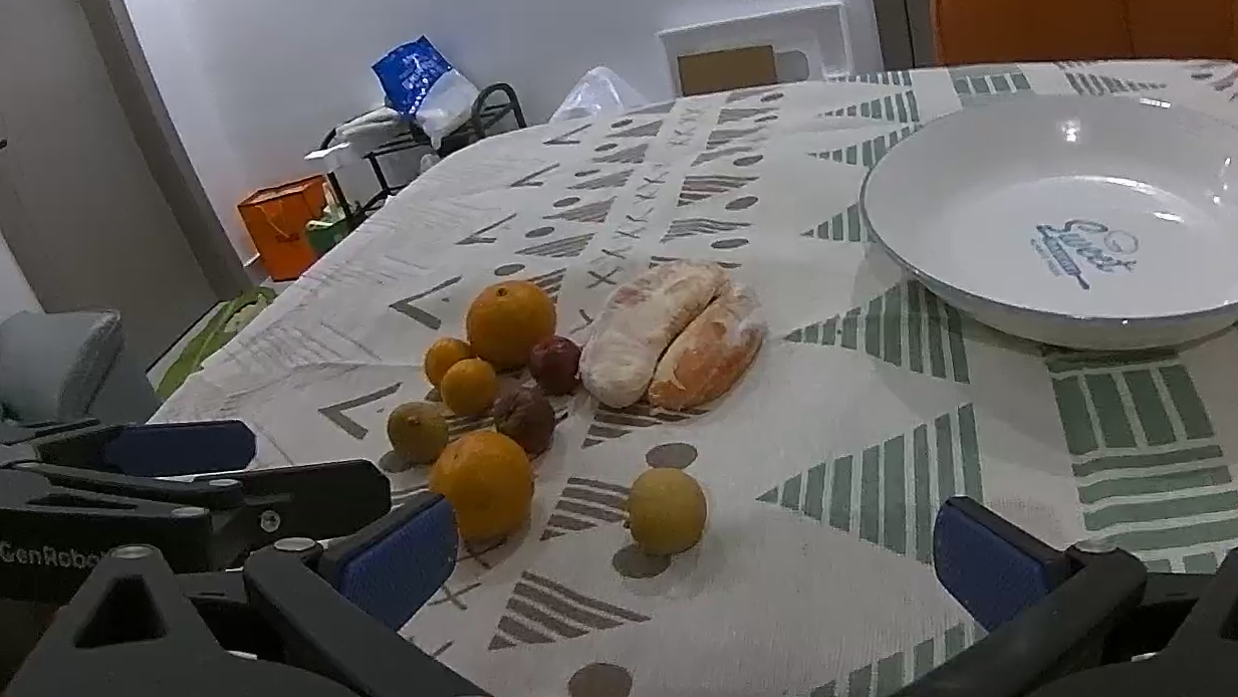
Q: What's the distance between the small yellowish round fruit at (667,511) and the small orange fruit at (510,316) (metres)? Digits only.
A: 0.142
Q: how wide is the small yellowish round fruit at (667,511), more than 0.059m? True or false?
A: False
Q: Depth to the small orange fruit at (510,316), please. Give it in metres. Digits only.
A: 0.329
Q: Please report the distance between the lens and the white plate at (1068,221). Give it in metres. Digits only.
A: 0.318
